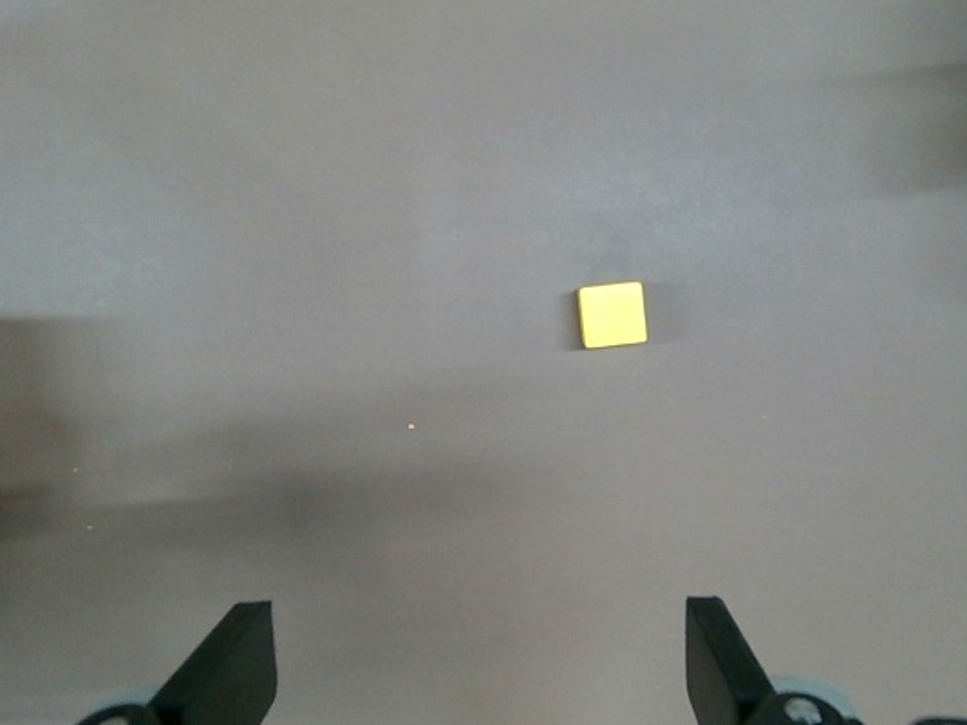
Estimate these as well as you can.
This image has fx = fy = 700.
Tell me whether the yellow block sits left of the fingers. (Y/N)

N

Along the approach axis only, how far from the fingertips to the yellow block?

approx. 41.7 centimetres

